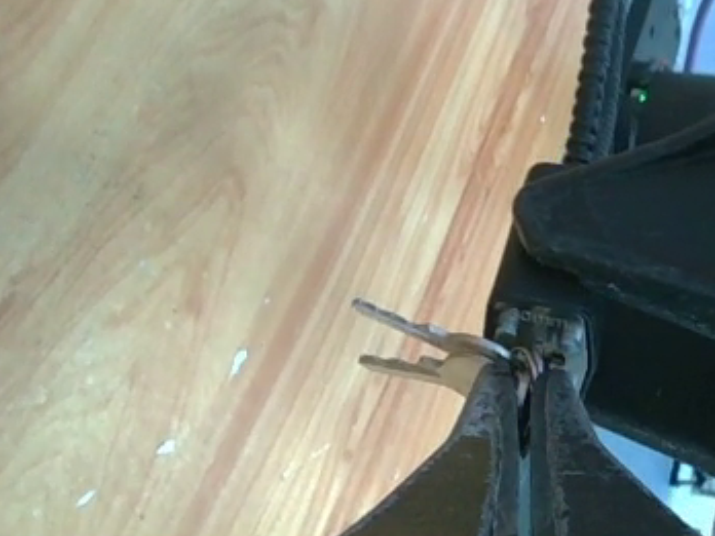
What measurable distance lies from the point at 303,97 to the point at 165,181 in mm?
48

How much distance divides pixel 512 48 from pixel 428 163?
2.82 inches

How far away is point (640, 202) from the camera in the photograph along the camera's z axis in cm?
13.6

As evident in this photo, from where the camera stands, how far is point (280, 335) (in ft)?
0.751

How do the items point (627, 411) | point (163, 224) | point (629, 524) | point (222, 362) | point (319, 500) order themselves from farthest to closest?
point (319, 500) > point (222, 362) > point (163, 224) > point (627, 411) > point (629, 524)

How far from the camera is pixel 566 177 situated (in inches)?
5.56

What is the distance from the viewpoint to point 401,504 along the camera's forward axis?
0.289ft

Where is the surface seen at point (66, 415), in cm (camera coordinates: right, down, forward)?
(-5.2, 2.7, 17.7)

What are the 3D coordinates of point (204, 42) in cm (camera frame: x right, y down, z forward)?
(-3.0, -4.6, 19.2)

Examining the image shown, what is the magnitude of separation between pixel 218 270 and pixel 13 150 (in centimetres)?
5.7

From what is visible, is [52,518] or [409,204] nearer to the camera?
[52,518]

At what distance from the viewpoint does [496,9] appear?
12.02 inches

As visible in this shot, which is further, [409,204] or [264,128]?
[409,204]

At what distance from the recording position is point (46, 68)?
0.162 metres

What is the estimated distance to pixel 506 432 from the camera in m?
0.108

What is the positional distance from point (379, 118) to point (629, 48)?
0.227 meters

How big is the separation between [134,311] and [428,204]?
0.397 ft

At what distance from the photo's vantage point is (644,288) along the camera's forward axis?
0.426 ft

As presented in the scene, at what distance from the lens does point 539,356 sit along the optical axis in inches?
5.39

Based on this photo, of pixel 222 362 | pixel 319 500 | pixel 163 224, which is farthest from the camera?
pixel 319 500

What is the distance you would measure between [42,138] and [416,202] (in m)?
0.134

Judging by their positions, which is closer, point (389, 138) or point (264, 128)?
point (264, 128)

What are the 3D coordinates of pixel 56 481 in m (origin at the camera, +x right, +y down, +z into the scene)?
(-0.054, 0.039, 0.177)
